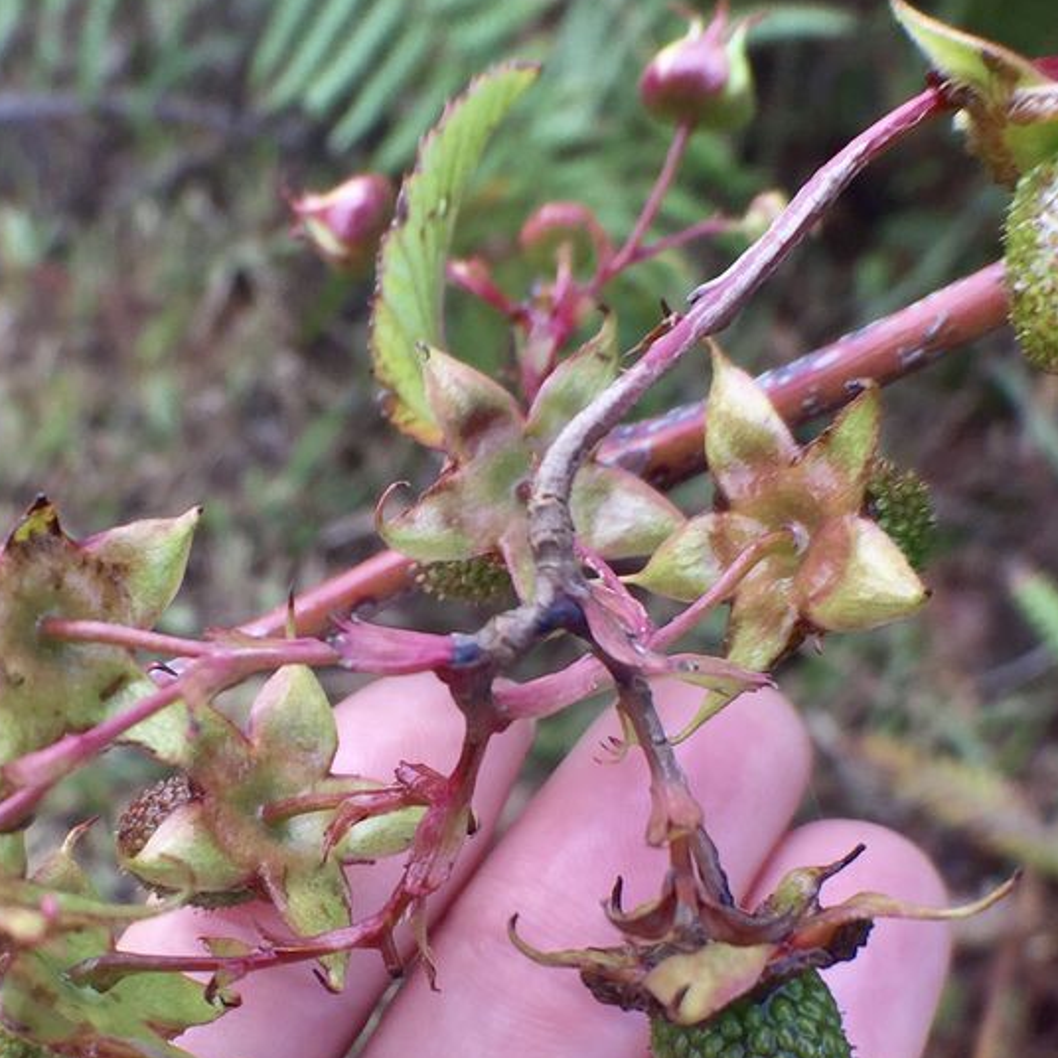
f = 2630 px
Question: What's the depth of the thorny stem at (654, 366) in this frame?
Answer: 0.179 metres

Question: Which lies at a shorter distance from the camera: the spot at (60, 1011) or the spot at (729, 760)?
Answer: The spot at (60, 1011)

Question: What's the z-distance of the green leaf at (433, 243) from the camera?
Answer: 0.200 metres

Question: Is it more than 0.1 metres from the camera to the spot at (249, 881)?
Answer: Yes

Question: What depth does the camera see the spot at (370, 826) at?
Answer: 0.199 metres

Question: What distance is there between the green leaf at (433, 243) and the thorny stem at (654, 366)?
Answer: 0.028 metres

Question: How far from the spot at (729, 760) is the spot at (249, 881)?
Answer: 0.081 metres

